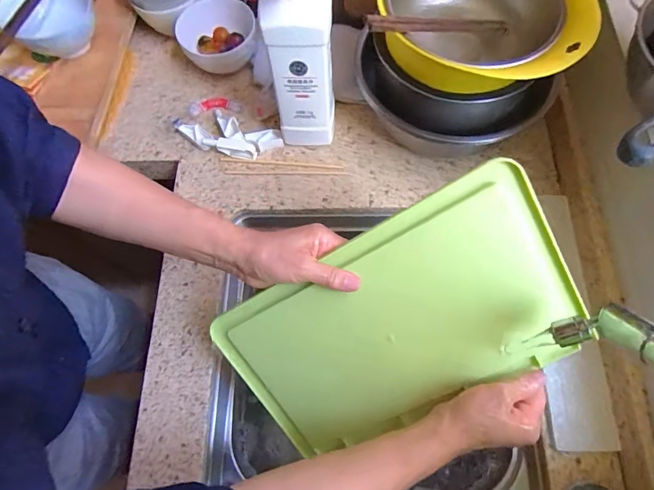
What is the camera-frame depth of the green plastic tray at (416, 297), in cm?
41.0
